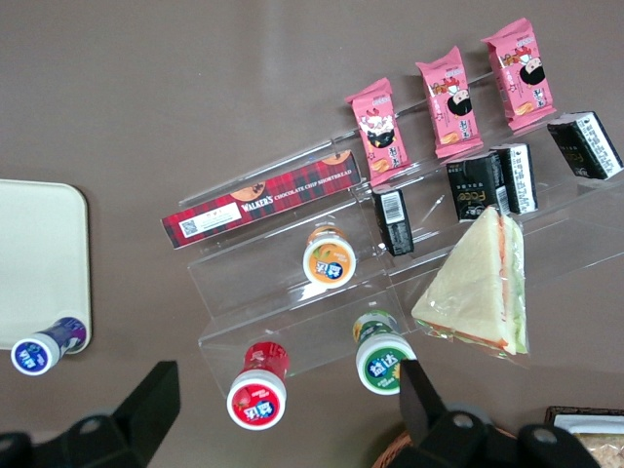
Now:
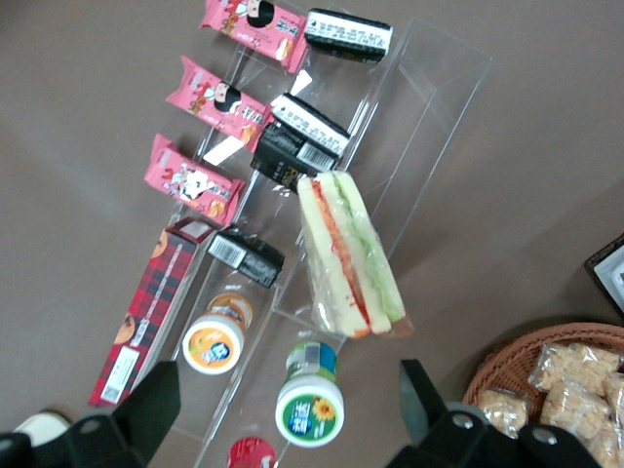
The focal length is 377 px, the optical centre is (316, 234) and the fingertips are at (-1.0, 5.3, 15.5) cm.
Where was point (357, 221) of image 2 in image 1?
[516, 266]
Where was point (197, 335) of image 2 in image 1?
[329, 247]
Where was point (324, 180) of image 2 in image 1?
[506, 221]
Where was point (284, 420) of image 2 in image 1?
[369, 357]
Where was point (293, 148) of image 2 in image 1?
[497, 182]
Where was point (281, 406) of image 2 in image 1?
[376, 346]
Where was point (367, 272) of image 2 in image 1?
[514, 306]
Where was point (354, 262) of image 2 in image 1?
[509, 294]
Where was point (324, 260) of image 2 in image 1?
[493, 276]
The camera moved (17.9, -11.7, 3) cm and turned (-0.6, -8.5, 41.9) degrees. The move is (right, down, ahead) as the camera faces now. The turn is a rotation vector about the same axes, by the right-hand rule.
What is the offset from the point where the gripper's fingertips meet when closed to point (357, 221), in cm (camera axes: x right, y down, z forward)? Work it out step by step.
In image 1: (516, 266)
Lens distortion: small
Without the rotation = (516, 266) rotated by (0.6, 8.5, -41.9) degrees = (555, 89)
Shift in x = 555 - 357 = 198 px
Pixels from centre = 555 - 316 = 239 px
Depth = (focal length · move right - pixels from centre · move ahead) / shift = (377 · 17.9 - 239 · 3) / 198 = (6748.3 - 717) / 198 = 6031.3 / 198 = 30.5 cm
Right of the camera = (x - centre x) · depth / focal length = (357 - 316) · 30.5 / 377 = 3.3 cm
Down from the camera = (y - centre y) · depth / focal length = (221 - 234) · 30.5 / 377 = -1.1 cm
Offset = (right, down, depth) - fingertips = (3.3, -1.1, 30.5) - (-1.0, 5.3, 15.5) = (4.3, -6.4, 15.0) cm
Between the fingers? no
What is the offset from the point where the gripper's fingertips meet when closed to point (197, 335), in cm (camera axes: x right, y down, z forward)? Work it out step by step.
In image 1: (329, 247)
Lens distortion: small
Without the rotation = (329, 247) rotated by (0.6, 8.5, -41.9) degrees = (385, 212)
Shift in x = 385 - 197 = 188 px
Pixels from centre = 385 - 316 = 69 px
Depth = (focal length · move right - pixels from centre · move ahead) / shift = (377 · 17.9 - 69 · 3) / 188 = (6748.3 - 207) / 188 = 6541.3 / 188 = 34.8 cm
Right of the camera = (x - centre x) · depth / focal length = (197 - 316) · 34.8 / 377 = -11.0 cm
Down from the camera = (y - centre y) · depth / focal length = (335 - 234) · 34.8 / 377 = 9.3 cm
Offset = (right, down, depth) - fingertips = (-11.0, 9.3, 34.8) - (-1.0, 5.3, 15.5) = (-10.0, 4.0, 19.3) cm
Between the fingers? no
